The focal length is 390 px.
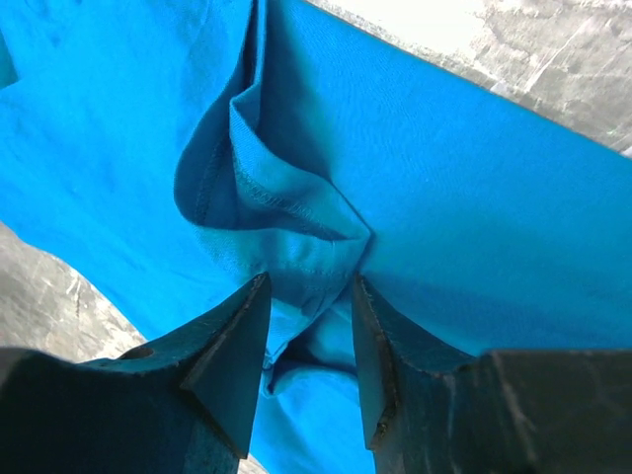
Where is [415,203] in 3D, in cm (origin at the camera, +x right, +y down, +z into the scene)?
(3.0, -1.0, 12.9)

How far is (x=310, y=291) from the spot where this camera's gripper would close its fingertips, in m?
0.003

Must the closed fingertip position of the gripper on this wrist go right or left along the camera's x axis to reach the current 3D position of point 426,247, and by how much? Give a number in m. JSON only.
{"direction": "right", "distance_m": 0.040}

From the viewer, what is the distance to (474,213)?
122 mm

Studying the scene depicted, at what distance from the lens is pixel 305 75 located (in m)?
0.13

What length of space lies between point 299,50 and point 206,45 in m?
0.04

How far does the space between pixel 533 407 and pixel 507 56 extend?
10.8 centimetres

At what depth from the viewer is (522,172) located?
112 mm

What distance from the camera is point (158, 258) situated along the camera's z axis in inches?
8.16

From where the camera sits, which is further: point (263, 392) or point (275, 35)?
point (263, 392)

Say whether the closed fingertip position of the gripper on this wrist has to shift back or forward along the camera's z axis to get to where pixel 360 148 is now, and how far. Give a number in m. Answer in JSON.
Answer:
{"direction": "back", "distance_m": 0.019}

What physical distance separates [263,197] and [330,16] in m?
0.06

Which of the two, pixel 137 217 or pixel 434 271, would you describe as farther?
pixel 137 217

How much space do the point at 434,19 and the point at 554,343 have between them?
110mm

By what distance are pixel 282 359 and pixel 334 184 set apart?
9.0cm

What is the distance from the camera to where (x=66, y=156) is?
0.21m

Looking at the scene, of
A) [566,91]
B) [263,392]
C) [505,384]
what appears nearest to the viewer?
[505,384]

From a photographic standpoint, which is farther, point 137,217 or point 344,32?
point 137,217

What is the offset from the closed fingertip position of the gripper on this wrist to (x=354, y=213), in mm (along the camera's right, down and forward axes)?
(16, -26, -8)

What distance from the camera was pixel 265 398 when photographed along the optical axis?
208mm

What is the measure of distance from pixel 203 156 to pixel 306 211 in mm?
41

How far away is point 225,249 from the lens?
0.14 metres

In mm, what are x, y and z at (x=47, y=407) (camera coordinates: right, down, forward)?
(-26, 16, 36)

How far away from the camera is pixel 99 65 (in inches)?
6.88

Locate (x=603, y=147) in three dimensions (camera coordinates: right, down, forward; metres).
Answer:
(0.074, -0.023, 0.102)

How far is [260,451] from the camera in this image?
21.9cm

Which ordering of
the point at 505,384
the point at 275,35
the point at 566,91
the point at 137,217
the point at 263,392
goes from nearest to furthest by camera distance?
the point at 505,384 → the point at 566,91 → the point at 275,35 → the point at 263,392 → the point at 137,217
